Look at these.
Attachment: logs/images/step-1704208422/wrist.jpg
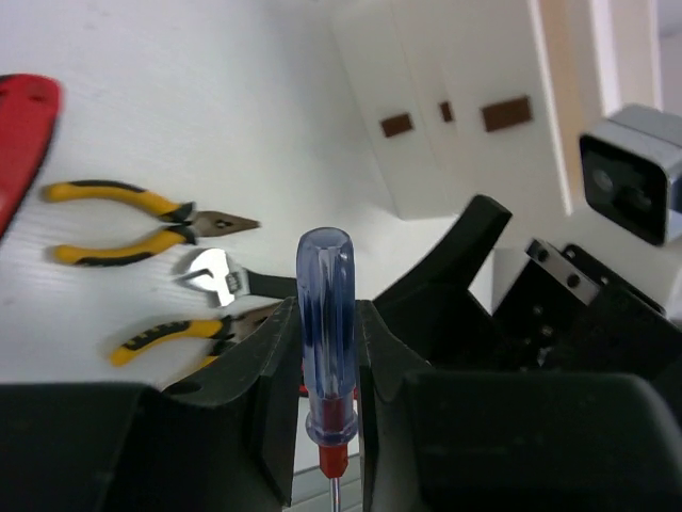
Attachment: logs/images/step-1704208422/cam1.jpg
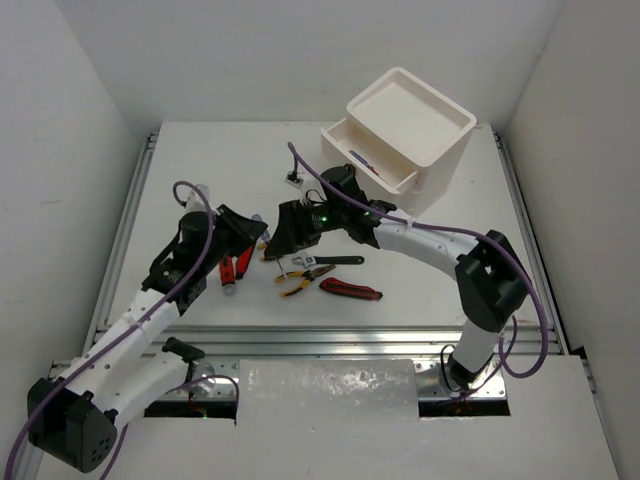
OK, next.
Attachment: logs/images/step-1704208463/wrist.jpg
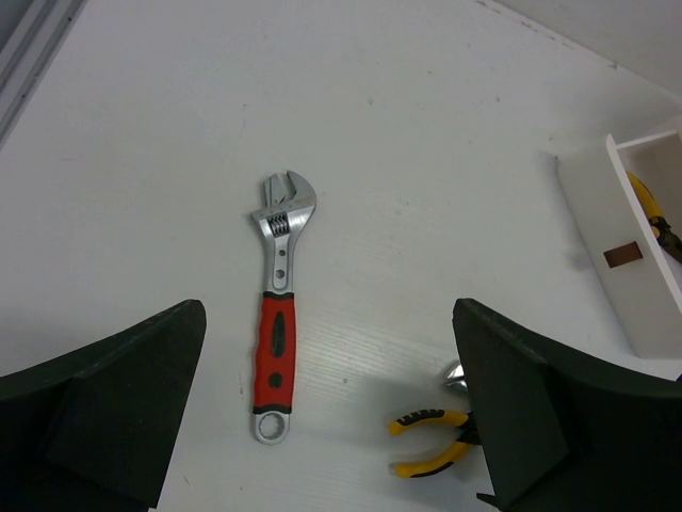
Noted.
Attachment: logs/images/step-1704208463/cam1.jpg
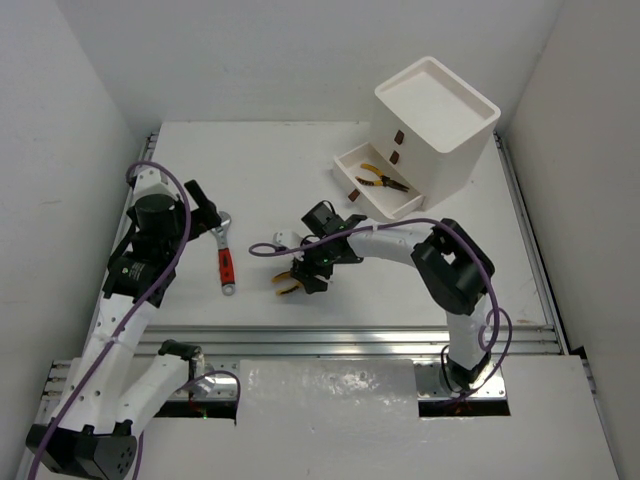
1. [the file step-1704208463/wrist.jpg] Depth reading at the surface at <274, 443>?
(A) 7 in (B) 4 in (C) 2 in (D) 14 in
(D)
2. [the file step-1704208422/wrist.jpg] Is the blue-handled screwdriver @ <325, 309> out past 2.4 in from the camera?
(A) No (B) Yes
(B)
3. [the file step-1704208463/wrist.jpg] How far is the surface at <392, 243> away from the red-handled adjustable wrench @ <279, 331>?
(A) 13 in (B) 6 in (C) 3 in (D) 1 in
(B)
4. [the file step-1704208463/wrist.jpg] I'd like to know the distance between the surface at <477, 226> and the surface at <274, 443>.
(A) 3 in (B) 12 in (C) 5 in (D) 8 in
(B)
